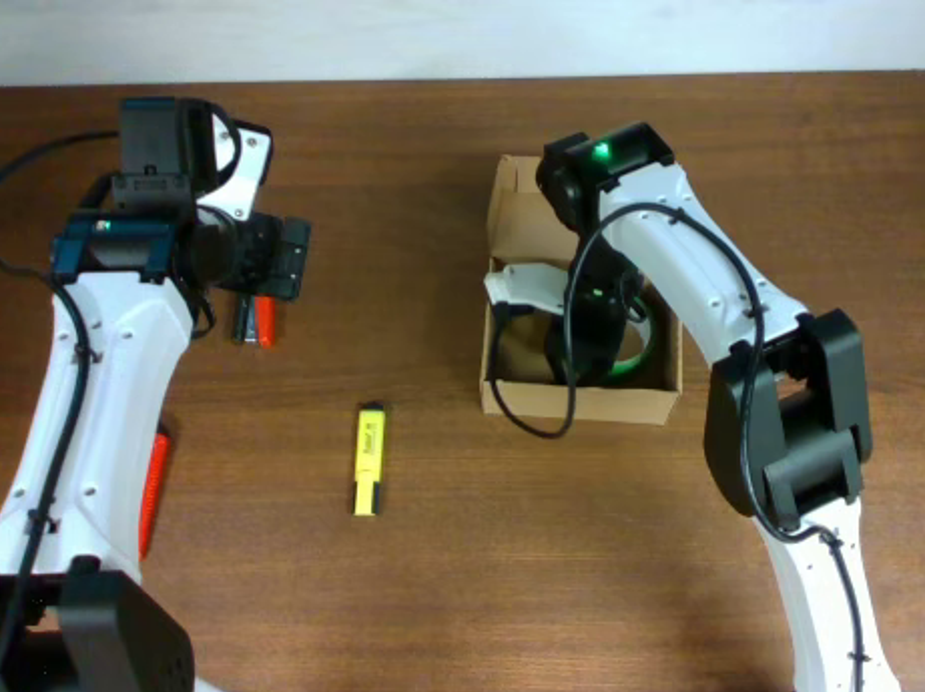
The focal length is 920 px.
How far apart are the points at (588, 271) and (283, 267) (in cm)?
25.1
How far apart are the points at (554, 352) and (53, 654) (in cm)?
47.7
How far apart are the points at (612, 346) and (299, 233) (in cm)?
28.2
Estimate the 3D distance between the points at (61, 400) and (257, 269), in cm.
26.7
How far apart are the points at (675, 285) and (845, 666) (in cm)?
29.8
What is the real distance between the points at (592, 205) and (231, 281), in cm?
28.8
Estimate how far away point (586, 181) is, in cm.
68.5
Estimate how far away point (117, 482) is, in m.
0.458
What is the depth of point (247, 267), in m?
0.719
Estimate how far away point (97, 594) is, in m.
0.410
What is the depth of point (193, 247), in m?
0.545
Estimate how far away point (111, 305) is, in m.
0.505
